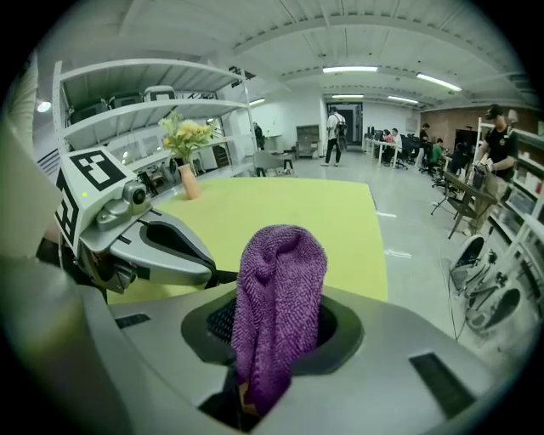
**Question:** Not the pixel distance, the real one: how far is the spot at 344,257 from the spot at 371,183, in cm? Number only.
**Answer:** 294.1

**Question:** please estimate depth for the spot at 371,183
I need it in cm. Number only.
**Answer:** 224.6

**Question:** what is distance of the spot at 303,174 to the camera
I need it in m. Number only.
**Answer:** 3.101

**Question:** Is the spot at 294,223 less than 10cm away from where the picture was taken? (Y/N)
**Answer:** N.

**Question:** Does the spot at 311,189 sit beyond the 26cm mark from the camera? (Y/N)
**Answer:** Y.

